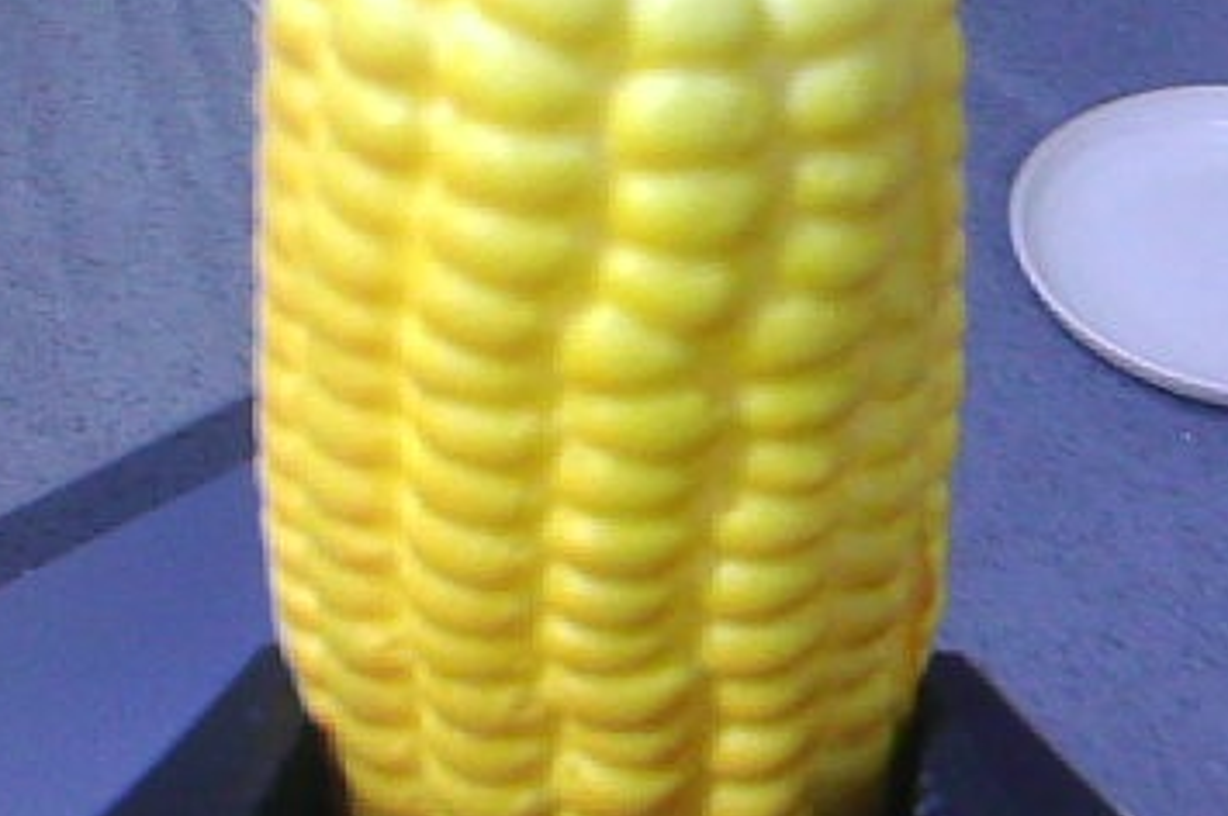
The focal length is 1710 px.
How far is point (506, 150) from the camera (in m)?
0.077
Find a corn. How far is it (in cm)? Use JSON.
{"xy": [614, 140], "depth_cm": 7.7}
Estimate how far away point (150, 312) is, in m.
0.761
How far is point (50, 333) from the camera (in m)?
0.753
